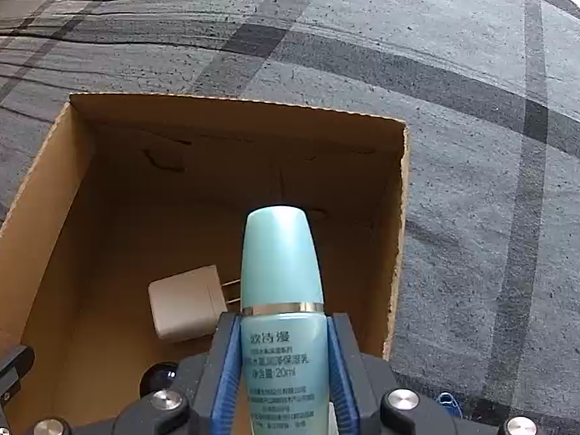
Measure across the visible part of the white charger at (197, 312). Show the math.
True size ≈ 4.3 cm
Opposite edges: (188, 271), (203, 335)
Size in pixels = √((203 - 188)² + (335 - 271)²) = 66 px
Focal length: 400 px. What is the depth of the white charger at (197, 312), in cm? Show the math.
Depth = focal length · true size / size in pixels = 400 · 4.3 / 66 = 26.1 cm
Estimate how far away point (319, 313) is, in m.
0.111
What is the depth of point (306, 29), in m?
0.399
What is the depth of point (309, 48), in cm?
38.4
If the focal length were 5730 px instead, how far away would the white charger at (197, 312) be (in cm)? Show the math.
Depth = focal length · true size / size in pixels = 5730 · 4.3 / 66 = 373.3 cm
